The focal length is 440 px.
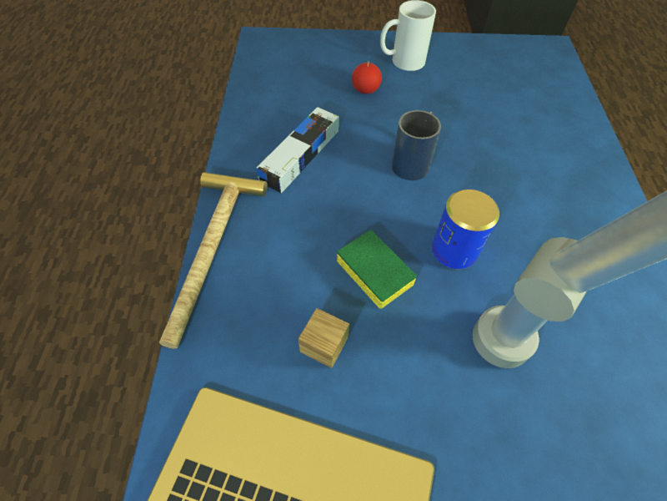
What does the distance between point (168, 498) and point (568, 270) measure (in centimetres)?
49.5

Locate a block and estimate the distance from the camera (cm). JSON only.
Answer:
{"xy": [323, 337], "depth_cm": 56.4}

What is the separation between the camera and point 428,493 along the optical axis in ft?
1.646

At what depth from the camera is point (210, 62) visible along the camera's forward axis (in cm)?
197.1

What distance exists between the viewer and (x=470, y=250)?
0.632 meters

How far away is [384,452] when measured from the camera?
1.723ft

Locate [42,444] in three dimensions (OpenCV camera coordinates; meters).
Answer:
(-0.731, 0.486, 1.094)

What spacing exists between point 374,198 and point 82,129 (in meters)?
1.486

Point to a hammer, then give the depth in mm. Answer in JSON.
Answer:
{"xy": [207, 249], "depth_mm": 665}

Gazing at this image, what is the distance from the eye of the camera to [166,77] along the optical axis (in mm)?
1907

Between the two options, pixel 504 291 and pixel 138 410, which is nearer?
pixel 504 291

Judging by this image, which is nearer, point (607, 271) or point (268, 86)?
point (607, 271)

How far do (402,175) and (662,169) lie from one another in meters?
1.426

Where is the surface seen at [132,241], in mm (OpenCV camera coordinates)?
(-659, -29, 1432)

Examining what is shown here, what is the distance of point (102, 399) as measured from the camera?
1.156 metres

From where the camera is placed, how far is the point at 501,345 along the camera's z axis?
577mm

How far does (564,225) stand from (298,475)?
0.570 m

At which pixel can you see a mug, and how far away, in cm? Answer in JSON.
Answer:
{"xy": [411, 34], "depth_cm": 89.1}

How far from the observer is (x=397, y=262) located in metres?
0.653

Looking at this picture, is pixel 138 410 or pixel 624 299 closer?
pixel 624 299
